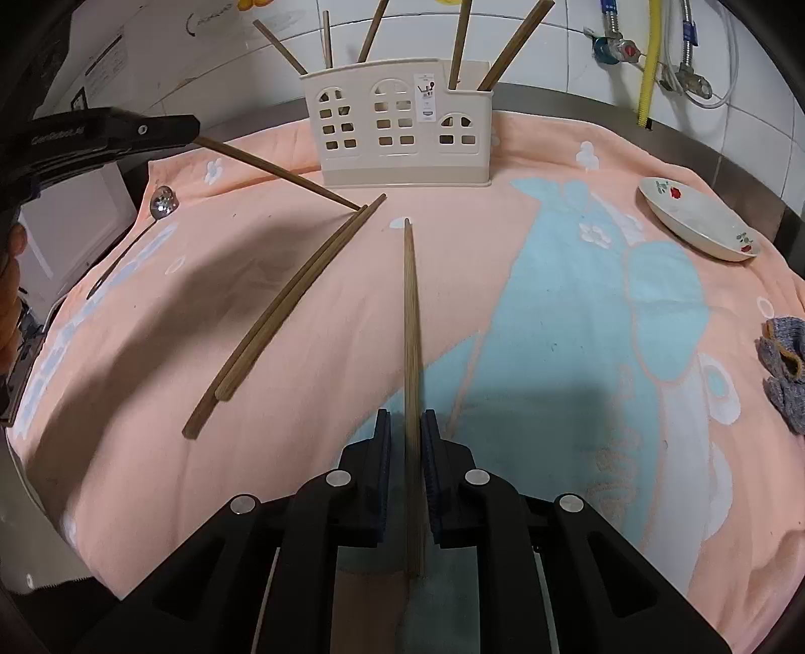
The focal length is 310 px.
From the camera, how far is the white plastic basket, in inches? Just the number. 9.8
